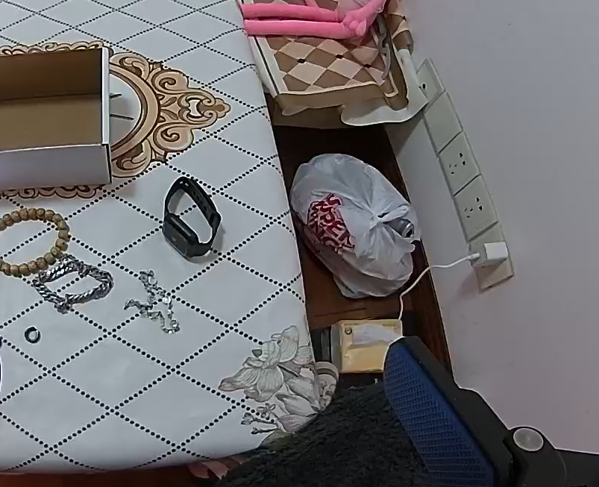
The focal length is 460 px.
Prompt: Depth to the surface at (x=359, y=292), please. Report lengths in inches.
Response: around 36.0in

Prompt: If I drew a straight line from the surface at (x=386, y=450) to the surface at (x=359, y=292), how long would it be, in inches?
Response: around 23.5in

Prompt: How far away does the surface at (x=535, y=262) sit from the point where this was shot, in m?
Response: around 0.664m

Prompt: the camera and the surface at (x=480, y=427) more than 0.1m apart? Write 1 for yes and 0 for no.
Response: 0

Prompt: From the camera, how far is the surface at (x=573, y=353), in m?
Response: around 0.589m

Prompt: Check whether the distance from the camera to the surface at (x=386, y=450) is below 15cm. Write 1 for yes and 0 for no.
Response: 0

